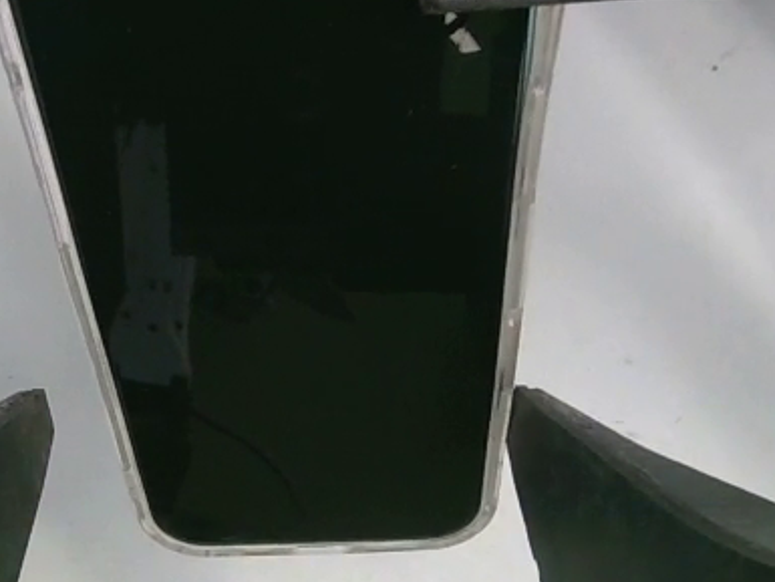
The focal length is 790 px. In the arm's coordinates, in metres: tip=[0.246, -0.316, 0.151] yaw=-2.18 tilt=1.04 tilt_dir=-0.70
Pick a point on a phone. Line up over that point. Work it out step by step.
Phone: at (288, 160)
Going straight down, the gripper lands at: (274, 391)
Error right in the picture ≈ -0.003 m
Error up in the picture ≈ 0.032 m
Picture right, in the arm's axes = (cos(yaw), sin(yaw)) = (cos(-2.18), sin(-2.18)) = (-0.572, -0.820)
Picture up, in the arm's axes = (-sin(yaw), cos(yaw)) = (0.820, -0.572)
Move = error right × picture right + error up × picture up = -0.003 × (-0.572, -0.820) + 0.032 × (0.820, -0.572) = (0.028, -0.016) m
Target = tip + move = (0.246, -0.316) + (0.028, -0.016) = (0.274, -0.332) m
Length of the move = √(0.028² + (-0.016)²) = 0.032 m
Lined up already (within 0.02 m)? 0.032 ≥ 0.02, so no
